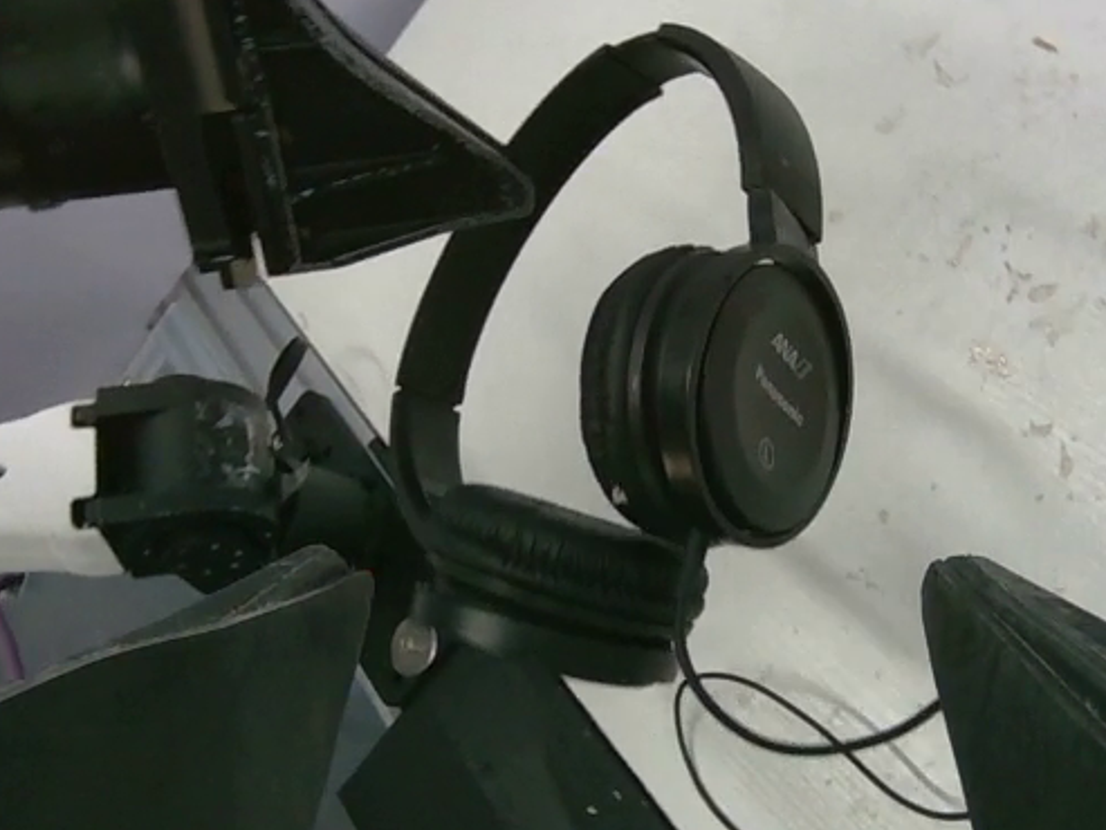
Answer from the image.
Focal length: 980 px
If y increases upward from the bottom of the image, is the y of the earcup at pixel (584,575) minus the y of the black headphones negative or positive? negative
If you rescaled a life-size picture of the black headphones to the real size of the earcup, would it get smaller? yes
